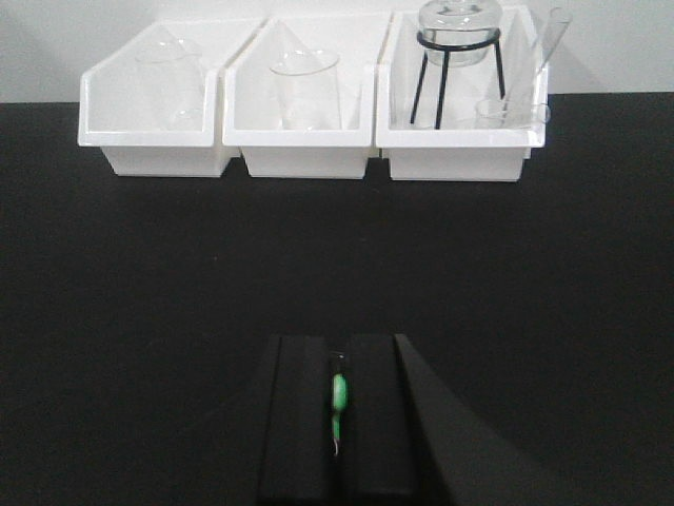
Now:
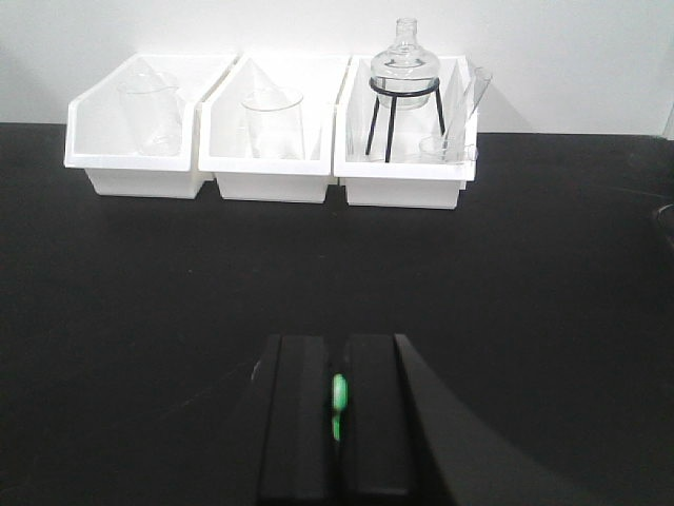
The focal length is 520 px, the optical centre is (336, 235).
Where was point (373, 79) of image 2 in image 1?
[421, 32]
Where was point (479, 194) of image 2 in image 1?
[547, 164]
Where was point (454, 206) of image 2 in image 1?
[517, 178]
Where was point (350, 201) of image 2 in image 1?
[393, 176]
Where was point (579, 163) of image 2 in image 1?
[664, 127]
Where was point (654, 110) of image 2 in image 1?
out of view
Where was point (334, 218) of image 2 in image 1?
[375, 196]
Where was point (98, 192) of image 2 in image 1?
[116, 173]
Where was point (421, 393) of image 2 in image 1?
on the gripper
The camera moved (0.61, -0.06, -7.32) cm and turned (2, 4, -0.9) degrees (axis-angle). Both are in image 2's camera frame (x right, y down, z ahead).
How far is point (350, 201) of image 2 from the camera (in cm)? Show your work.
In image 1: (393, 176)
Lens distortion: small
Corrected for the turn = (393, 176) rotated by (-2, -4, 0.9) degrees = (357, 195)
Disparity in x = 357 - 350 = 7 px, too small to triangulate
Depth by eye ~ 61.8 cm
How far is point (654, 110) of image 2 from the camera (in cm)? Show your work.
In image 1: out of view, so can't triangulate
Depth by eye ~ 72.1 cm
